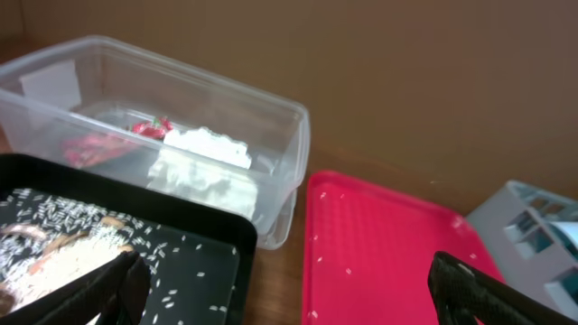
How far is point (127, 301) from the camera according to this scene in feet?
0.276

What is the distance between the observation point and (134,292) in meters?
0.087

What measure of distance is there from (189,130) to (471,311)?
450 millimetres

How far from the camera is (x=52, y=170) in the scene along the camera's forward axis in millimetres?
295

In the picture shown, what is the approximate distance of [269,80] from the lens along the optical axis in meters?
0.545

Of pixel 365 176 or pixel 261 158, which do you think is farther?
pixel 365 176

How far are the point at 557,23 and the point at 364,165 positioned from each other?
36.7 centimetres

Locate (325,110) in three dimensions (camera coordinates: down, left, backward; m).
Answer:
(-0.102, -0.069, -0.566)

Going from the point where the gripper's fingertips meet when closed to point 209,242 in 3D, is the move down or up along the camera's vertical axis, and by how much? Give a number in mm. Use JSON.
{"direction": "down", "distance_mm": 54}

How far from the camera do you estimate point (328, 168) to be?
52.1 centimetres

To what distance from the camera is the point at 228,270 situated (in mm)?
306

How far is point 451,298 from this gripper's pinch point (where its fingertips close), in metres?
0.049

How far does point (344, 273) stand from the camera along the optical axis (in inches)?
13.74

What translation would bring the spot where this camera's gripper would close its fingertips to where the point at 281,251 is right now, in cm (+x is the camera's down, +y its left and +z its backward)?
(7.1, 0.9, -25.4)

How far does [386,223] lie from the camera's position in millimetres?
448

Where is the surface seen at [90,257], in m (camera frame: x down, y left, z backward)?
(0.087, 0.183, -0.267)

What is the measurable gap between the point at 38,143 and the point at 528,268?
2.005ft

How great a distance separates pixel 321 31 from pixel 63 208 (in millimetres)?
436

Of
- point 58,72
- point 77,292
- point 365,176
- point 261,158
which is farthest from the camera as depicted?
point 365,176

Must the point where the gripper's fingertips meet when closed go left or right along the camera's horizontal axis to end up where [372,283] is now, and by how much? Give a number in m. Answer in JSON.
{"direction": "right", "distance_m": 0.100}

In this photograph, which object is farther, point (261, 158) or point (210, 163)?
point (261, 158)

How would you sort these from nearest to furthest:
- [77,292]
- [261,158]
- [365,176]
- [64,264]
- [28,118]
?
[77,292] → [64,264] → [28,118] → [261,158] → [365,176]

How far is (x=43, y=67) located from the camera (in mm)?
328

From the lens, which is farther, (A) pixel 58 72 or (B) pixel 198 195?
(A) pixel 58 72

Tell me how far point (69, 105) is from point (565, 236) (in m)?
0.659

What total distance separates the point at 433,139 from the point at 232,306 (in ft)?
1.599

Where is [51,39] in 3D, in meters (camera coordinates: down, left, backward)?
(-0.235, 0.452, -0.549)
